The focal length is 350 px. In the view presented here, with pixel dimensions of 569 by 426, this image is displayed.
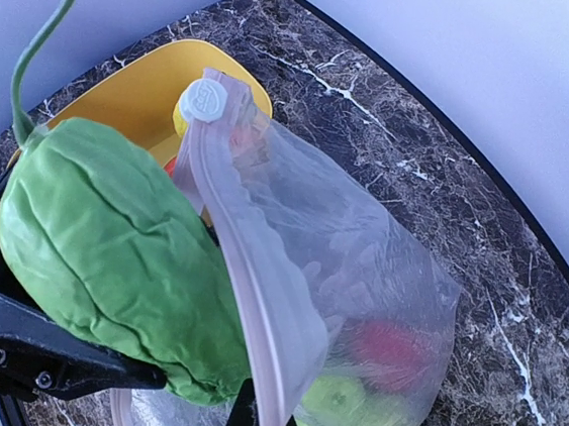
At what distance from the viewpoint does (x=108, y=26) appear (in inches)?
20.48

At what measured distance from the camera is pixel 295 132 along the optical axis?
45.5 cm

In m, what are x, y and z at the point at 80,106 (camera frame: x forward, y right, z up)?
(0.363, -0.251, 0.134)

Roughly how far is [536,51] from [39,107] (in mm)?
779

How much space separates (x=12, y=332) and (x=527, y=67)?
1.529ft

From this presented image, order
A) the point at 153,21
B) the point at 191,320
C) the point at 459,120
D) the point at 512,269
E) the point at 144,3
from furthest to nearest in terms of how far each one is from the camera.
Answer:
the point at 153,21, the point at 144,3, the point at 459,120, the point at 512,269, the point at 191,320

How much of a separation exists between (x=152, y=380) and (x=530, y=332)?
17.19 inches

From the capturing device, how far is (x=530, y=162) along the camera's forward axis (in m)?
0.37

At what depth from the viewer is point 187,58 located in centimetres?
39.7

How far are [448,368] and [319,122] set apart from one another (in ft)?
1.14

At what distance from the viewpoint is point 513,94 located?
1.133 ft

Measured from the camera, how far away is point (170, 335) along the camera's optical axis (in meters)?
0.07

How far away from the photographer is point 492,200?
403 mm

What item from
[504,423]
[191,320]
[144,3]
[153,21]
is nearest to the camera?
[191,320]

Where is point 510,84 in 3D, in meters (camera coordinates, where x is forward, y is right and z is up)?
(0.342, 0.278, 0.156)

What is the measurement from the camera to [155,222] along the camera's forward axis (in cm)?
6.2

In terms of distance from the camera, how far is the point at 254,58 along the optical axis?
518 mm

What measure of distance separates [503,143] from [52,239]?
498mm

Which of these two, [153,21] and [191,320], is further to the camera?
[153,21]

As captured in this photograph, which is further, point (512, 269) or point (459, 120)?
point (459, 120)

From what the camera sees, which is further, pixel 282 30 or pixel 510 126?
pixel 282 30

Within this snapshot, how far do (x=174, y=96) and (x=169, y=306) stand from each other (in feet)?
1.44

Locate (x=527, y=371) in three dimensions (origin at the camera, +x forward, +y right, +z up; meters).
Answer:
(0.316, 0.294, -0.187)
